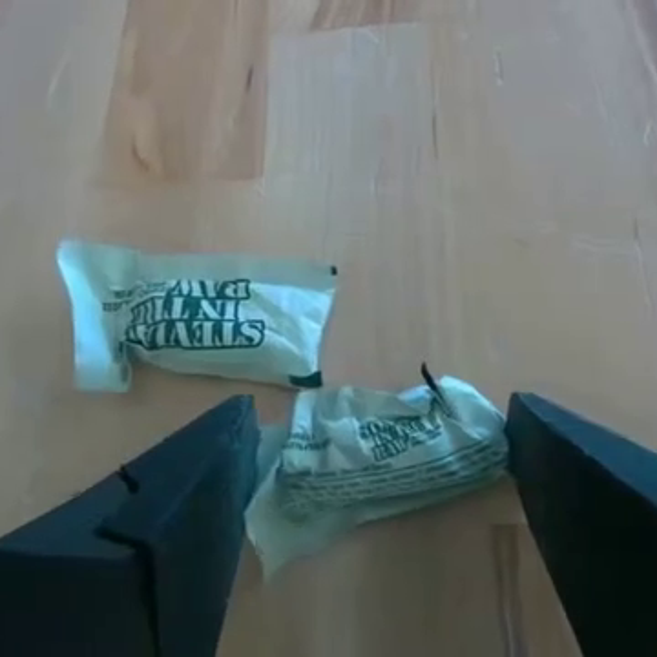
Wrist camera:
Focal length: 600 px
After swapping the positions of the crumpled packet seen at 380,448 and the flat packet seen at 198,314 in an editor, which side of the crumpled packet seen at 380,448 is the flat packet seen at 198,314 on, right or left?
Right
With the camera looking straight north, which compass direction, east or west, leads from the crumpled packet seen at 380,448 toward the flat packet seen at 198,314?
West
